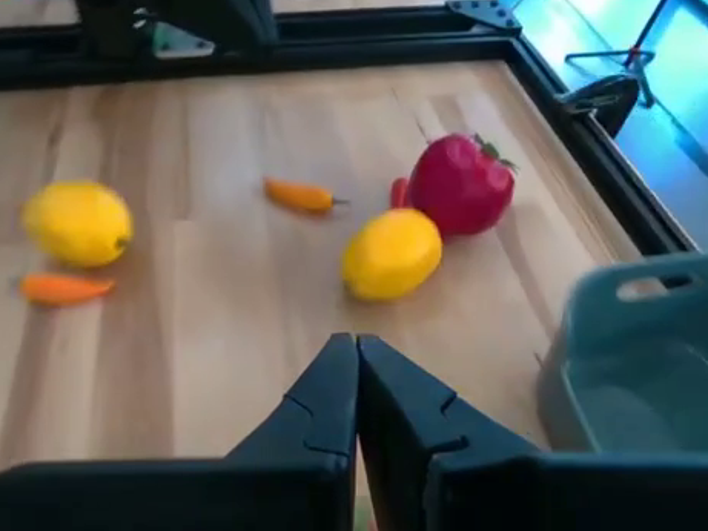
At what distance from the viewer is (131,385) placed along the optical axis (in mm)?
264

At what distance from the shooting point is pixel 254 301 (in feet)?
1.00

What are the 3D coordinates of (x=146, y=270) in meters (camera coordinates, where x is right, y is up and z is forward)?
(-0.134, -0.003, 0.310)

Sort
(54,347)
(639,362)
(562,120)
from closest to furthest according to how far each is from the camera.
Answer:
1. (54,347)
2. (639,362)
3. (562,120)

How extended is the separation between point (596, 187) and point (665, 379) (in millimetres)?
160

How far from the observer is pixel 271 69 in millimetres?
455

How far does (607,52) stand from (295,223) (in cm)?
250.8

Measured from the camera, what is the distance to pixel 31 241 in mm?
315

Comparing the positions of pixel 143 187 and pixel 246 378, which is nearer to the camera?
pixel 246 378

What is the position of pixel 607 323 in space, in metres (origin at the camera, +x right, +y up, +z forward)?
(0.134, -0.031, 0.276)

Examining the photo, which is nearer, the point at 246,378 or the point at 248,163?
the point at 246,378

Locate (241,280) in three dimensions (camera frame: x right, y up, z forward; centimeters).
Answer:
(-7.2, -0.9, 31.4)

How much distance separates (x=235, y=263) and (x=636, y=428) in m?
0.25

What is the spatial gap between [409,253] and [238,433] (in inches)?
5.32

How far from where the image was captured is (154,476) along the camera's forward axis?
0.108 feet

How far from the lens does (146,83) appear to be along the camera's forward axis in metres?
0.43

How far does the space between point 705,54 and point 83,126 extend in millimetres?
2917

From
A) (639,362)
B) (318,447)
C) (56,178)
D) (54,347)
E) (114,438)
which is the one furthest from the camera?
(56,178)

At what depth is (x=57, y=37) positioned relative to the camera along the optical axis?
428 mm

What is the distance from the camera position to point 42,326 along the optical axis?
279 mm

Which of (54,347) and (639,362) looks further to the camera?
(639,362)

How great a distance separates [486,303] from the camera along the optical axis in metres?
0.32

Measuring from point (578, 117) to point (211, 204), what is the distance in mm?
307
